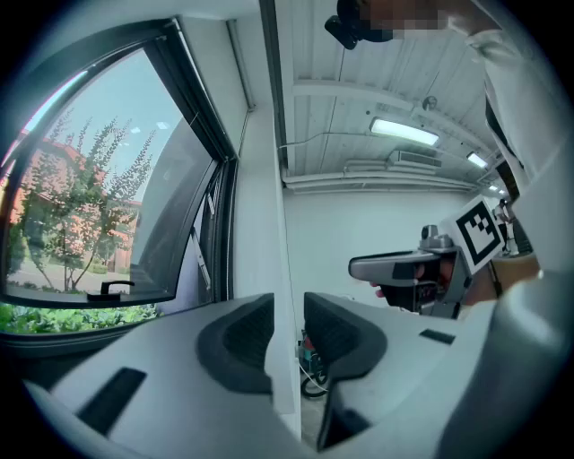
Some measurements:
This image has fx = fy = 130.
- what's the real distance point (398, 176) to point (221, 290)
Round it.
- Approximately 2.8 m.
- Find the depth of point (221, 290). Round it.
- Somewhere near 0.5 m.
- If I'm looking through this camera, how far away is point (398, 176)? Round it.
- 1.9 m or so.
- Tell me the distance between point (329, 195) and point (355, 120). Round it.
- 1.3 m
- Estimate the distance between the camera and point (366, 173). Round it.
- The depth is 1.9 m.
- Which one is farther, camera-wise: point (311, 198) or point (355, 120)?
- The farther one is point (311, 198).
